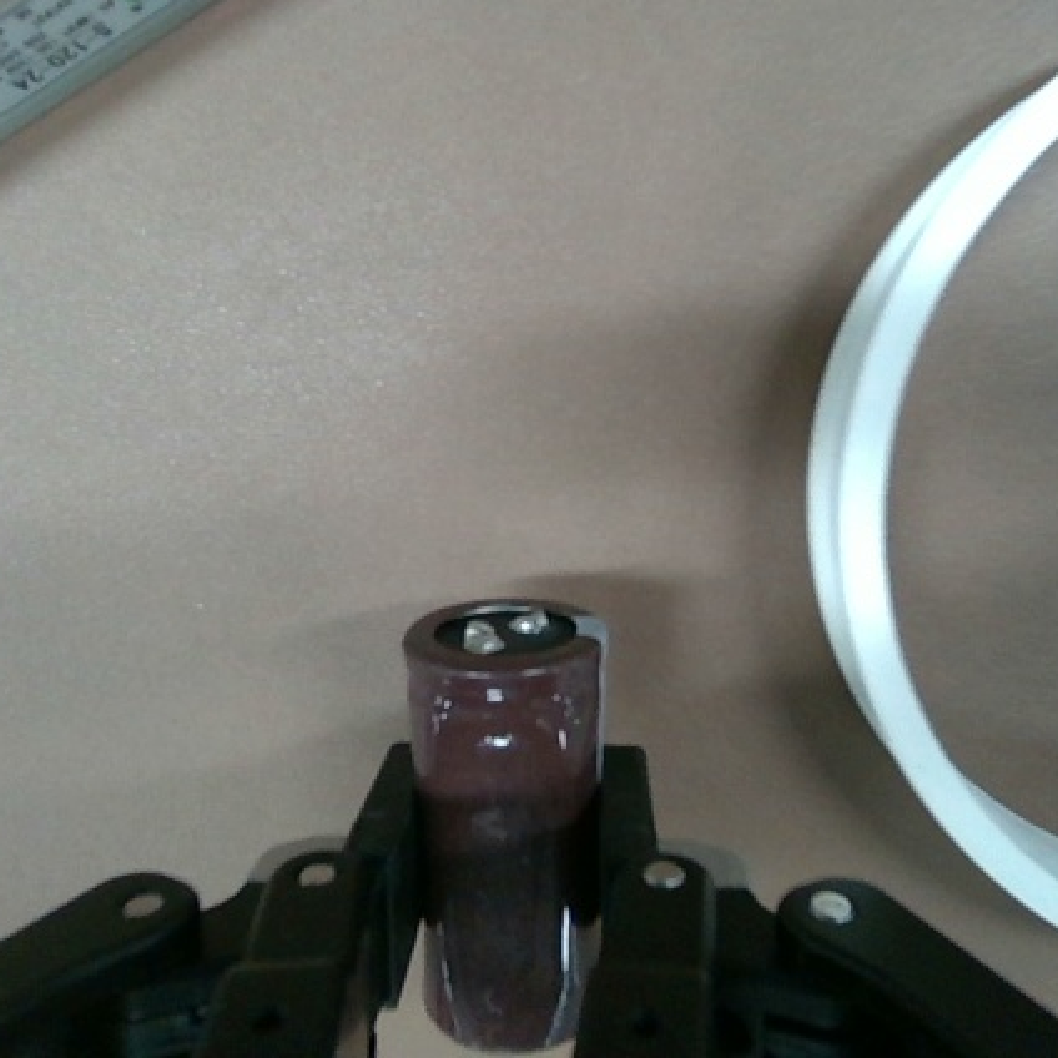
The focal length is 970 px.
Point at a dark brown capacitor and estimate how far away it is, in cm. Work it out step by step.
Location: (507, 712)
Opposite edges: (425, 825), (595, 825)
Size in pixels = 595 − 425 = 170 px
Real size ≈ 2.4 cm
Distance from the camera = focal length × real size ÷ size in pixels = 970 × 2.4 ÷ 170 = 13.7 cm
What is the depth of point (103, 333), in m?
0.18
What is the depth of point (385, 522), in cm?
17.9
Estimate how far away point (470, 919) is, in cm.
13.5
